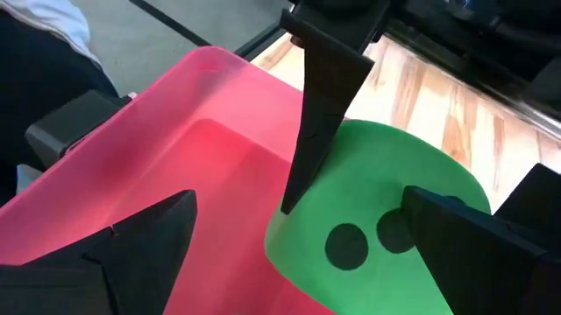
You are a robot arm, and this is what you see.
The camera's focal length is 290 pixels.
> What is the forward (approach-axis) distance from the jaw tips to the pink tray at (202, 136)? Use a full sentence.
To be level with the pink tray, the gripper must still advance 5.1 in.
> Based on this wrist cam shot, is the pink tray left of where the TCP is now? Write 1 for yes and 0 for no.
1
